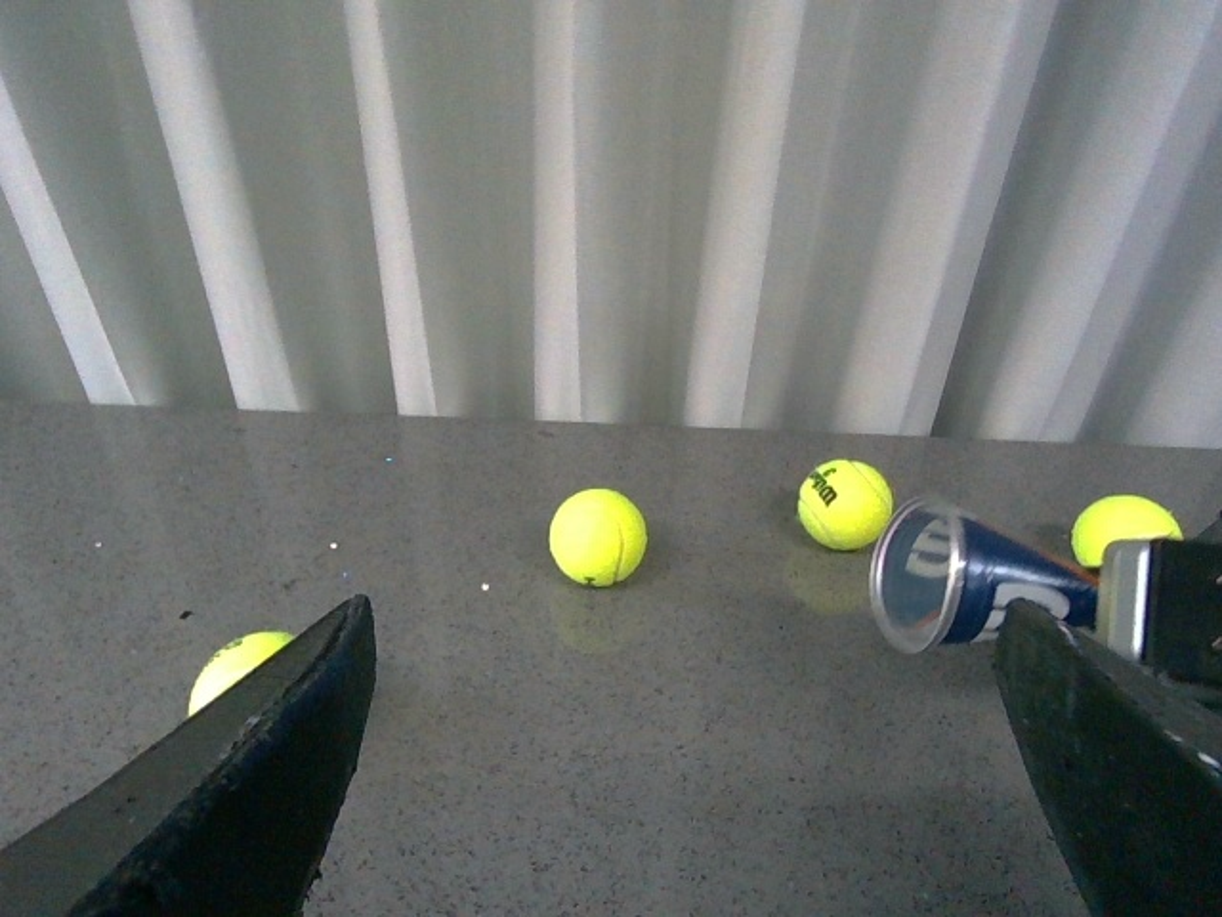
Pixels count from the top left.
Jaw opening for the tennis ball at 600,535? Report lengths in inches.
2.6

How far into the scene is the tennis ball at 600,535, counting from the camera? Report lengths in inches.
20.0

